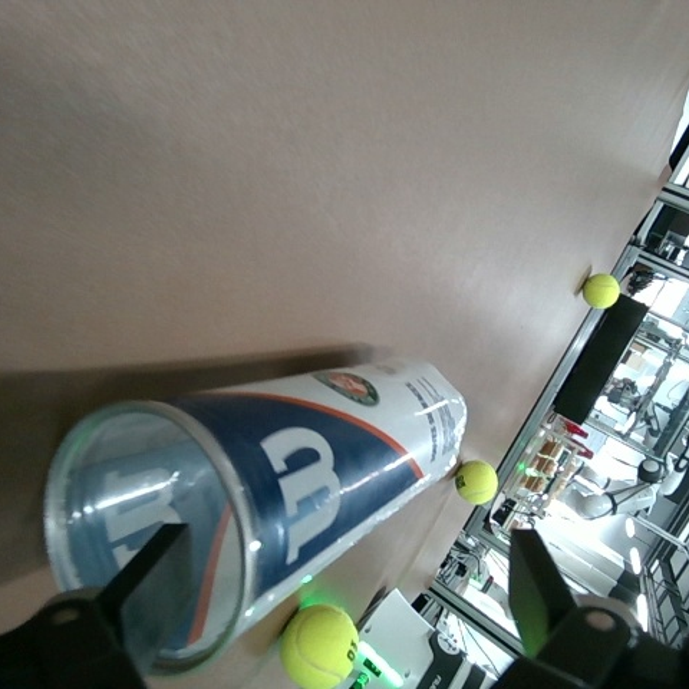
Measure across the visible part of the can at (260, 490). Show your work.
True size ≈ 7.1 cm
Opposite edges: (186, 395), (321, 568)
Apparent size = √((321 - 186)² + (568 - 395)²) = 219 px
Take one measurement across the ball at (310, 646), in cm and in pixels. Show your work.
True size ≈ 6.4 cm
Opposite edges: (280, 646), (356, 646)
Apparent size = 356 - 280 = 76 px
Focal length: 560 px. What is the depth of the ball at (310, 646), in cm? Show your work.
Distance = focal length × true size / apparent size = 560 × 6.4 / 76 = 47.2 cm
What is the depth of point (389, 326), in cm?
33.3
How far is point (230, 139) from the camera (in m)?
0.158
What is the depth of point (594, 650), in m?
0.096
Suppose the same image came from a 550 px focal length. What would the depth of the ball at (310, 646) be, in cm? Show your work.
Distance = focal length × true size / apparent size = 550 × 6.4 / 76 = 46.3 cm
